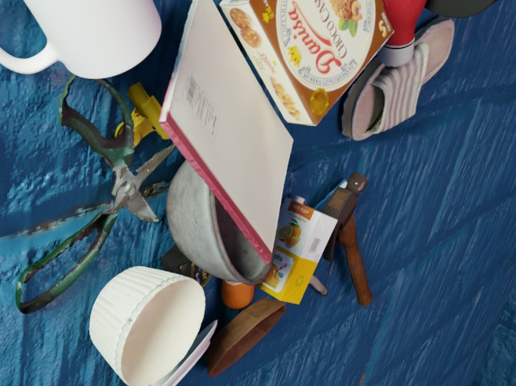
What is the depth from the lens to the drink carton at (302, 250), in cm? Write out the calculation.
Opposite edges: (312, 208), (271, 296)
True size across the line of sight ≈ 12.0 cm
Apparent size = sqrt((312 - 271)^2 + (296 - 208)^2) = 97 px
Focal length ≈ 720 px
Distance from the camera = focal length * true size / apparent size = 720 * 12.0 / 97 = 89.1 cm
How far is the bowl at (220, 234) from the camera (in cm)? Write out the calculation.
Opposite edges: (174, 174), (261, 282)
True size across the line of sight ≈ 13.1 cm
Apparent size = sqrt((261 - 174)^2 + (282 - 174)^2) = 139 px
Distance from the camera = focal length * true size / apparent size = 720 * 13.1 / 139 = 67.9 cm
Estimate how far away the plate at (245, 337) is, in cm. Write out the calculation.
Opposite edges: (207, 371), (283, 302)
True size across the line of sight ≈ 12.6 cm
Apparent size = sqrt((283 - 207)^2 + (371 - 302)^2) = 103 px
Distance from the camera = focal length * true size / apparent size = 720 * 12.6 / 103 = 88.1 cm
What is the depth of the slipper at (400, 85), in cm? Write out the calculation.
Opposite edges: (444, 17), (353, 139)
True size across the line of sight ≈ 20.6 cm
Apparent size = sqrt((444 - 353)^2 + (139 - 17)^2) = 152 px
Distance from the camera = focal length * true size / apparent size = 720 * 20.6 / 152 = 97.6 cm
